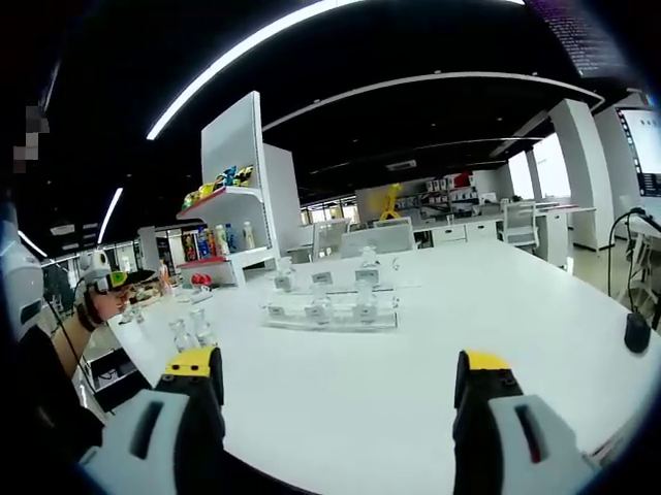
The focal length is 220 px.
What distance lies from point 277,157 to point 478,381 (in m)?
3.99

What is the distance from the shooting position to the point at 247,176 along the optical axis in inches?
50.56

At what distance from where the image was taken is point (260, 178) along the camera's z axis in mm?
1303

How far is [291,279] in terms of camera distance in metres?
0.54

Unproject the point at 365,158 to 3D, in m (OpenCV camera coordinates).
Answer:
(0.646, -2.288, 5.163)

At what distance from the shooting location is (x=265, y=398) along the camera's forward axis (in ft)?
0.80

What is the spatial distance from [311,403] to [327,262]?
1129 millimetres

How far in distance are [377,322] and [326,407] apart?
0.22 meters

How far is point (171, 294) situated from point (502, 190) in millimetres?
7310

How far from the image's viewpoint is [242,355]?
374 millimetres

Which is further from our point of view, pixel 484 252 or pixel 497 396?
pixel 484 252

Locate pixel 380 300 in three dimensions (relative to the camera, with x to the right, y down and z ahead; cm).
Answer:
(8.1, 10.3, 41.8)

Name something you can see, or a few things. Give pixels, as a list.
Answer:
- clear reagent rack (331, 311)

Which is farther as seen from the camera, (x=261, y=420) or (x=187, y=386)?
(x=261, y=420)

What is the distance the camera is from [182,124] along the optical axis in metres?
2.13

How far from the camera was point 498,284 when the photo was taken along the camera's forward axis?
46.3 cm

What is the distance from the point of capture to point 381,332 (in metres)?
0.40

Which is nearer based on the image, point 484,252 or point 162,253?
point 484,252
